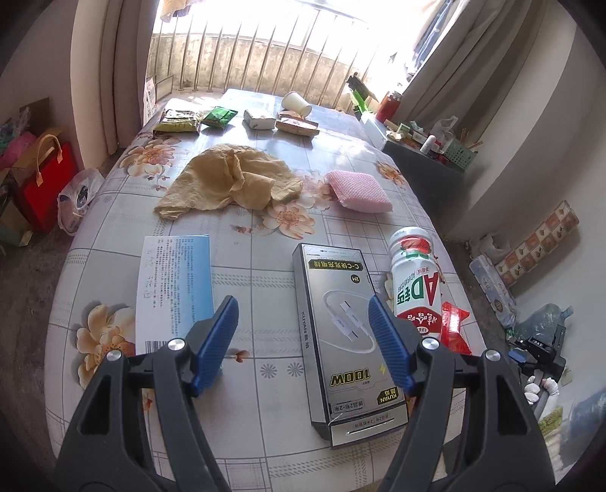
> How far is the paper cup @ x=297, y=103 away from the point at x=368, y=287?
641 millimetres
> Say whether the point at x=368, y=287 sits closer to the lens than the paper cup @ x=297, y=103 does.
yes
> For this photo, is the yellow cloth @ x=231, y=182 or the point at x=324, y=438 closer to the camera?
the point at x=324, y=438
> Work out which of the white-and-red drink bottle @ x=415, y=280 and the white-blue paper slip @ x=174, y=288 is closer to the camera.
the white-blue paper slip
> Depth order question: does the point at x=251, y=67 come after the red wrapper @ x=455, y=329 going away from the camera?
yes
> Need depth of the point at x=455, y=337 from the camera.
209 millimetres
